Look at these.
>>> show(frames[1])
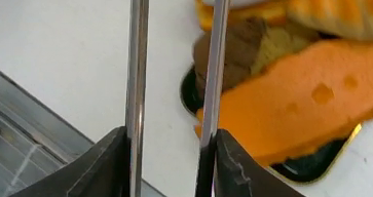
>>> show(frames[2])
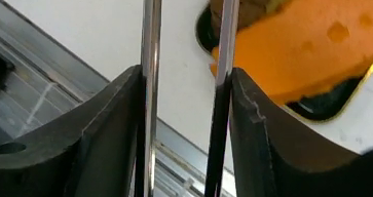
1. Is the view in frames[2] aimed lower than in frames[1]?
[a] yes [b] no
a
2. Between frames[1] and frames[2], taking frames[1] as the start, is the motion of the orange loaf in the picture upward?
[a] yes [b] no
a
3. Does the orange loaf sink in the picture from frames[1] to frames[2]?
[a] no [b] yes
a
